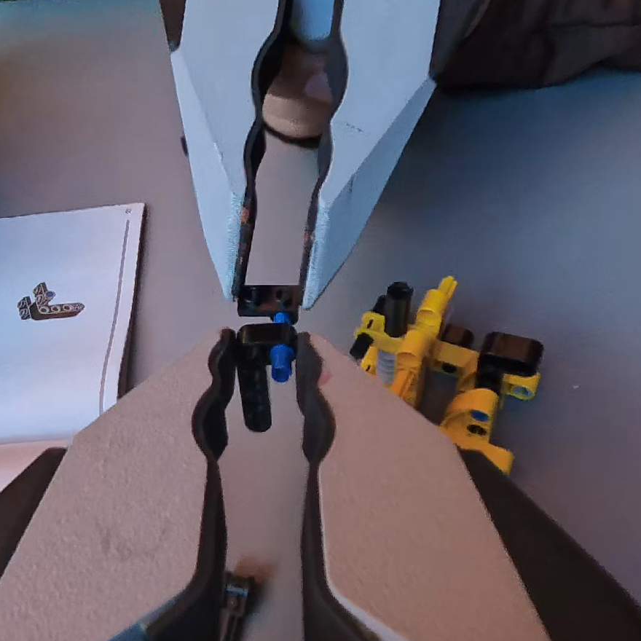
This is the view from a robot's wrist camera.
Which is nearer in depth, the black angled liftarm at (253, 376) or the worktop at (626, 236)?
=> black angled liftarm
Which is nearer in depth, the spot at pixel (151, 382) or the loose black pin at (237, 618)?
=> spot at pixel (151, 382)
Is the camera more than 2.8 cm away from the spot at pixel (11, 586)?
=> yes
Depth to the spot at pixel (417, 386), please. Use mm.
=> 176
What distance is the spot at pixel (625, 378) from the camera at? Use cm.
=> 20.4
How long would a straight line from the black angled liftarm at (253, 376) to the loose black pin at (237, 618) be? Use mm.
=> 68
